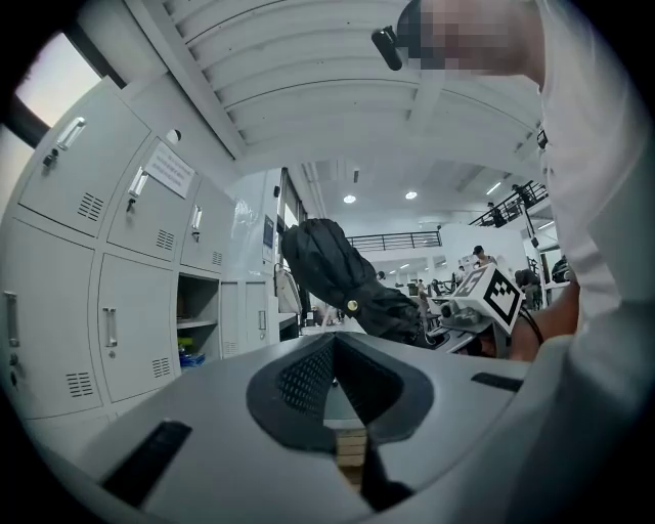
- the spot at column 346, row 120 observed depth: 4.0ft
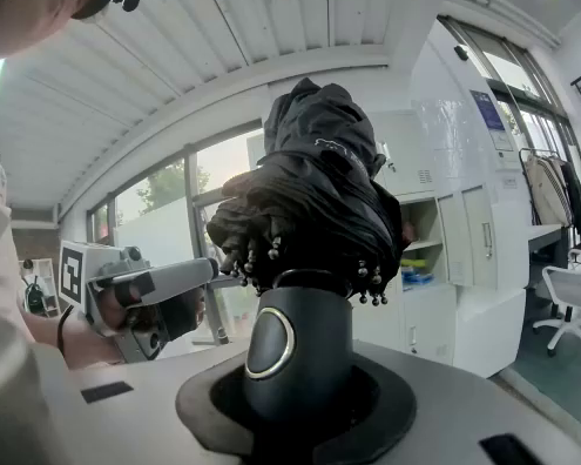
- the spot at column 201, row 253 observed depth: 5.4ft
